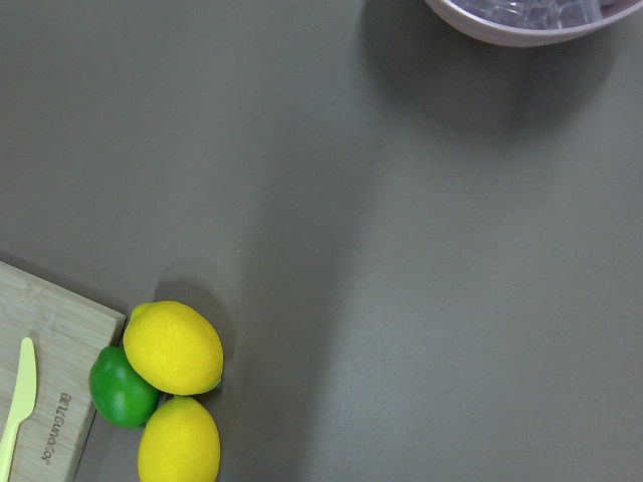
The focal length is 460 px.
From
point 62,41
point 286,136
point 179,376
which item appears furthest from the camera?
point 62,41

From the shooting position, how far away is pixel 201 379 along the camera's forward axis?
14.76 inches

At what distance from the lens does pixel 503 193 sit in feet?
1.236

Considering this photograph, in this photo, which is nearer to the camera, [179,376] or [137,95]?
[179,376]

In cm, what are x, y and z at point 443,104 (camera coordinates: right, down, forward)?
(9.9, -11.1, 38.2)

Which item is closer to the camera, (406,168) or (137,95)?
(406,168)

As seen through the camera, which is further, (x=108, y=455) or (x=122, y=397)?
(x=108, y=455)

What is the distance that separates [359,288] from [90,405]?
0.266m

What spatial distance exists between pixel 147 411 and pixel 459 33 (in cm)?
40.7

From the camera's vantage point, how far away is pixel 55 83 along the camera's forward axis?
43.4cm

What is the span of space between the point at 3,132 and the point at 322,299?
345mm

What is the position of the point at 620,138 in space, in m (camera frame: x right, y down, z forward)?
(0.233, -0.080, 0.363)

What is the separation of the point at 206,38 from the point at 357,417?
0.357 m

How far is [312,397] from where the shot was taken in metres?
0.404

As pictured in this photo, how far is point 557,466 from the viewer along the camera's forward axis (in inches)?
14.77

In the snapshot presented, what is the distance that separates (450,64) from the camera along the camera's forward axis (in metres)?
0.381

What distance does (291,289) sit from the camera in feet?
1.328

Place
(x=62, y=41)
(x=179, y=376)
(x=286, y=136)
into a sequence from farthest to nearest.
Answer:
1. (x=62, y=41)
2. (x=286, y=136)
3. (x=179, y=376)

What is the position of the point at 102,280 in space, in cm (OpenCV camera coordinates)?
(-20.4, 3.8, 43.1)

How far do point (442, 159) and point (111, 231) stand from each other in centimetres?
30.4

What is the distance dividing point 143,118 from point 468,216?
0.983ft

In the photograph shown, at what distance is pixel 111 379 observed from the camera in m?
0.384

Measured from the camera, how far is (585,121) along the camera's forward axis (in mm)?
366
